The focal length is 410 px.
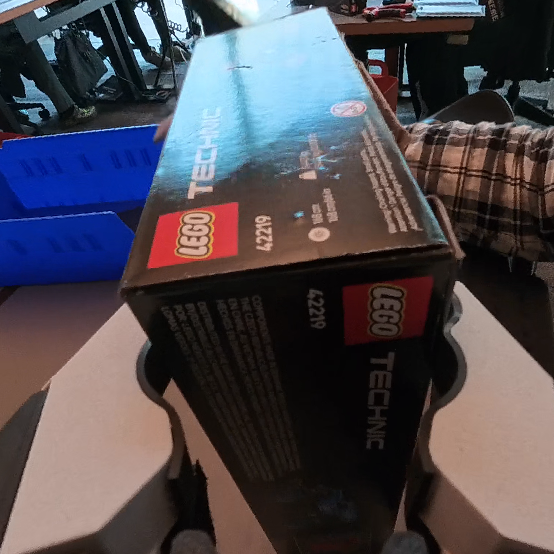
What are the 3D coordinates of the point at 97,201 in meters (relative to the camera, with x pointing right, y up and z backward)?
(-0.269, 0.107, -0.654)

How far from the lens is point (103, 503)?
6.3 centimetres

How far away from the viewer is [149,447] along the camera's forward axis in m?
0.072

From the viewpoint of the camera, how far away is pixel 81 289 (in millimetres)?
518

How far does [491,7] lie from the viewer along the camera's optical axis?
1.453 metres

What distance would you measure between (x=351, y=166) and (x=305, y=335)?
0.043 meters

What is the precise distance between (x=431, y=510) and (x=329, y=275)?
4.7cm

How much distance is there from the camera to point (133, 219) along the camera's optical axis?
615 millimetres

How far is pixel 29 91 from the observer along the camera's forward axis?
3475 millimetres

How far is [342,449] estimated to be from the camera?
13.4 centimetres

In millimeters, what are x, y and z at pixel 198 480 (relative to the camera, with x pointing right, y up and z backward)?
(-62, -164, -310)

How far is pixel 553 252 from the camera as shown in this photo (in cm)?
40.2

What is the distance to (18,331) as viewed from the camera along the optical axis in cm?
47.9

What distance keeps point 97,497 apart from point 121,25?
11.662 ft

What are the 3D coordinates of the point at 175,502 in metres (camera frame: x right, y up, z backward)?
(-0.018, -0.041, -0.069)
